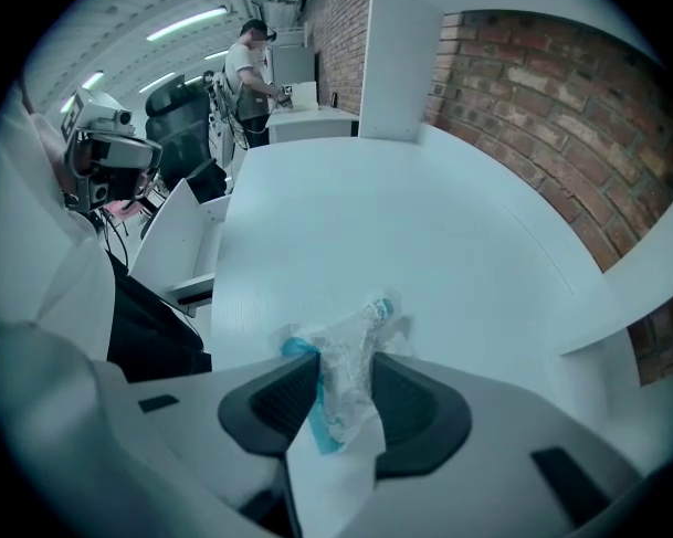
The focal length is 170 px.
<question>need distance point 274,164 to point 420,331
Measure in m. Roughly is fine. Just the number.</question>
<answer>0.43</answer>
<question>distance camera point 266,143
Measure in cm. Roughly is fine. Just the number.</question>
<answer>127</answer>
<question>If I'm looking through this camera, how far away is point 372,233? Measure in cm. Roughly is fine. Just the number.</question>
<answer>21</answer>
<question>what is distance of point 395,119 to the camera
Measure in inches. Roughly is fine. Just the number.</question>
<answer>17</answer>
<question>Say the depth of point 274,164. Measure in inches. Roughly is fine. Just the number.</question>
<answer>13</answer>
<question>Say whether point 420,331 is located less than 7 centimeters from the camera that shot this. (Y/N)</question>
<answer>N</answer>
